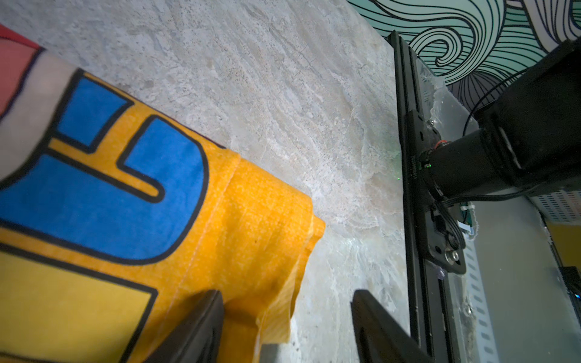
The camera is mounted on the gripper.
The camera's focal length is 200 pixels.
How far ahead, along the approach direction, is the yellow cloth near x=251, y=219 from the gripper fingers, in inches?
0.7

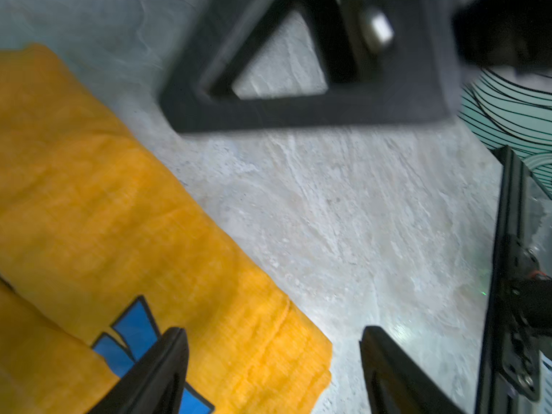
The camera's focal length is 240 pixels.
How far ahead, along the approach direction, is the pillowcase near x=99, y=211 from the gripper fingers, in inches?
2.3

